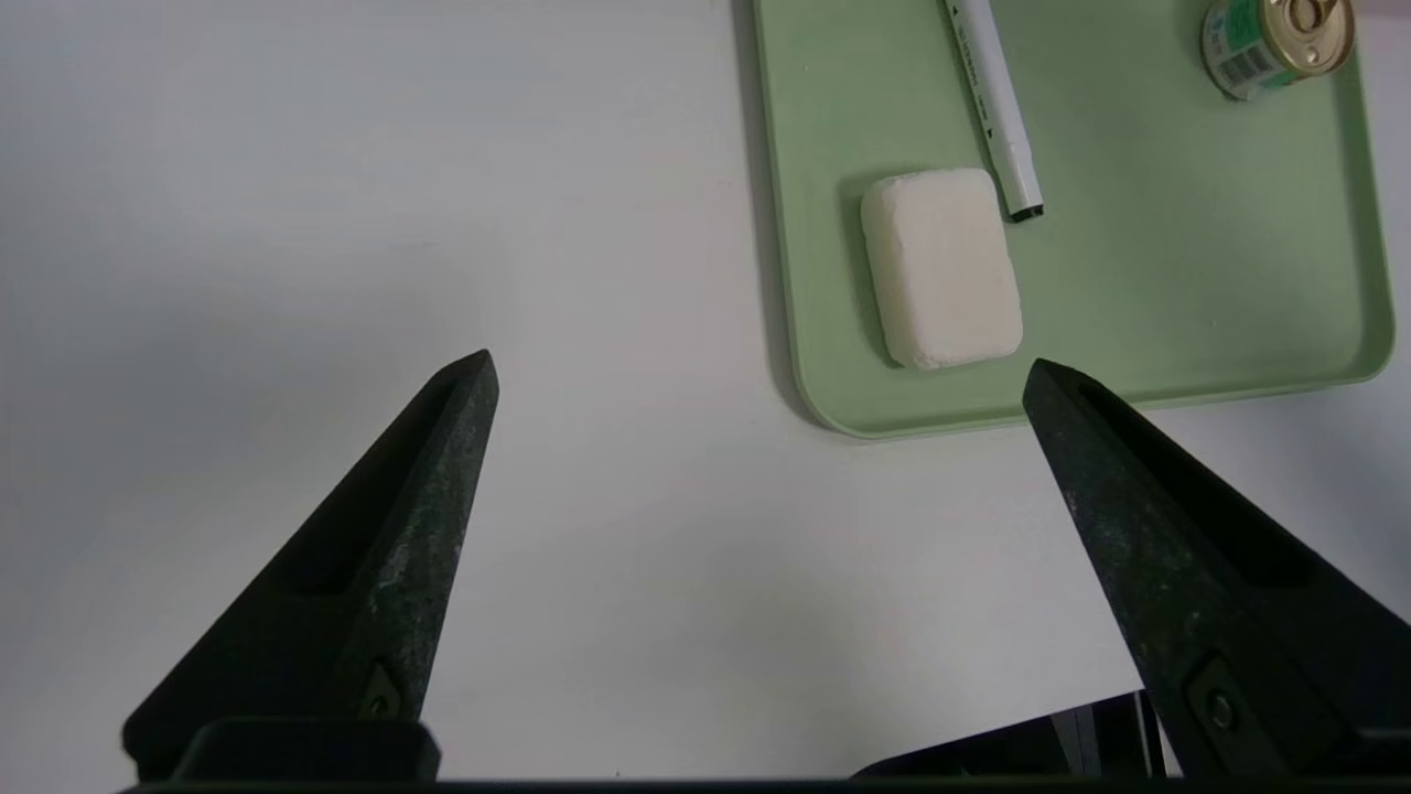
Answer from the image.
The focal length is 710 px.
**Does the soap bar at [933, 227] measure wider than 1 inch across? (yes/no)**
Yes

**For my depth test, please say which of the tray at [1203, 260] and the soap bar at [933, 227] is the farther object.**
the tray

